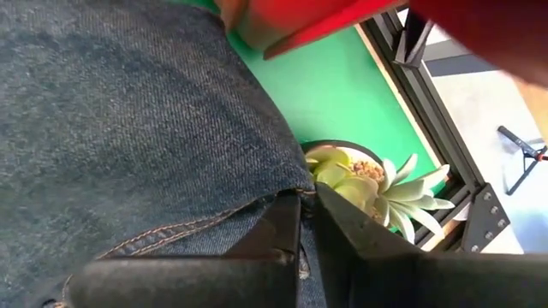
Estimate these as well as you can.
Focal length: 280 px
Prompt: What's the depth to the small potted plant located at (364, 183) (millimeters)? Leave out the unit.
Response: 160

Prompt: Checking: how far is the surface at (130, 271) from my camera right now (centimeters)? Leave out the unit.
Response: 3.3

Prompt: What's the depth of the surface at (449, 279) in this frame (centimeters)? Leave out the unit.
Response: 3.3

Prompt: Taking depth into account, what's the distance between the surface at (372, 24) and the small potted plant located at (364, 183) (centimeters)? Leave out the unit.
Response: 13.7

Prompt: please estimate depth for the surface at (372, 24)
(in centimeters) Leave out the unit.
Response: 21.9

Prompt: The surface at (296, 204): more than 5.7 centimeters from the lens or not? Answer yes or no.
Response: yes

